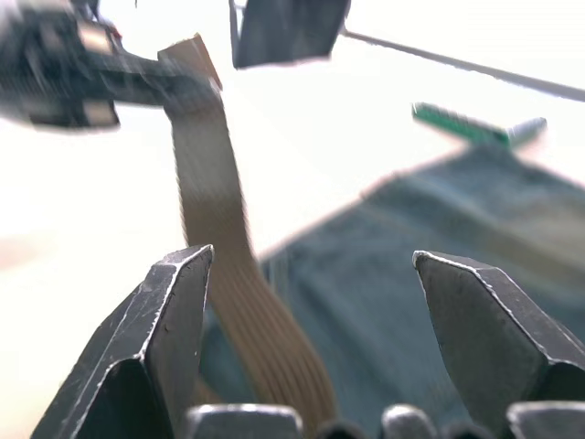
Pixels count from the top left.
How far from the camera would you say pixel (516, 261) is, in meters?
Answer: 0.302 meters.
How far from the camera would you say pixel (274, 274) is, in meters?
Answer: 0.280 meters.
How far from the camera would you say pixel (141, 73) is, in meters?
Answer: 0.183 meters.
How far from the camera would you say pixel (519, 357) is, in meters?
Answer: 0.064 meters.
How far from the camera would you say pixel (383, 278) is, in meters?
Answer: 0.281 meters.
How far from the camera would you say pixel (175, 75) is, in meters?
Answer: 0.191 meters.
